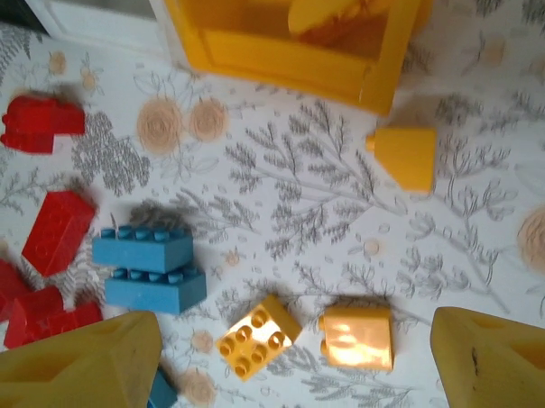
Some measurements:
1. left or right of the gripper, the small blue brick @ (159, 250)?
left
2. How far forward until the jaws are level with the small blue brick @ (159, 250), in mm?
~122 mm
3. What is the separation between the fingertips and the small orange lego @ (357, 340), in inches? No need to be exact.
~5 in
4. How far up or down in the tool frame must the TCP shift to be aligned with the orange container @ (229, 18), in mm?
up: 77 mm
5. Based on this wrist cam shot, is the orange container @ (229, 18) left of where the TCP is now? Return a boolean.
true
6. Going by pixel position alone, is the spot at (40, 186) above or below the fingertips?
above
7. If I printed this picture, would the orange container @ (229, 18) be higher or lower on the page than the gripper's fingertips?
higher
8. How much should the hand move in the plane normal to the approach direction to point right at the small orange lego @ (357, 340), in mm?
right: 38 mm and down: 93 mm
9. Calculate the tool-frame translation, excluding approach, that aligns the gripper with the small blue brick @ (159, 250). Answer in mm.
left: 86 mm and down: 60 mm
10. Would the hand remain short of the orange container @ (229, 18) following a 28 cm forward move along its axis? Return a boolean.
false
